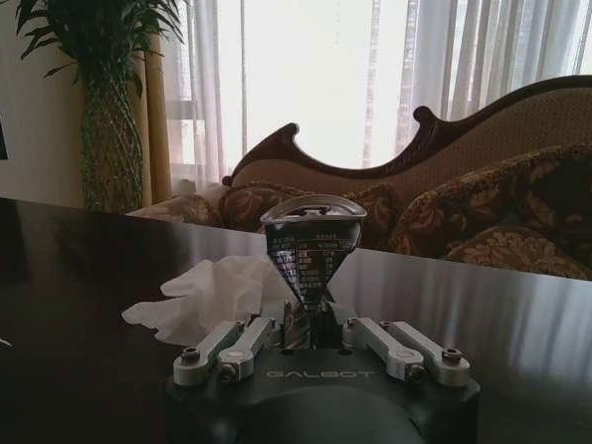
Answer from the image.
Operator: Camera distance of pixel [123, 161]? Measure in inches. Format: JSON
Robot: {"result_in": 77.7}
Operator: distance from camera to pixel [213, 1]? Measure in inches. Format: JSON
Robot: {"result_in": 89.7}
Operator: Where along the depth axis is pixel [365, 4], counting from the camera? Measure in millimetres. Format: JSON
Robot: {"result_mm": 1992}
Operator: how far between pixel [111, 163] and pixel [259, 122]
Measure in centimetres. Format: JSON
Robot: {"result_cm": 87.0}
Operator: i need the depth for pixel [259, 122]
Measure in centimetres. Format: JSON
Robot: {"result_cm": 235.5}
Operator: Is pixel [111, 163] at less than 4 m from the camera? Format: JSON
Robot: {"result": true}
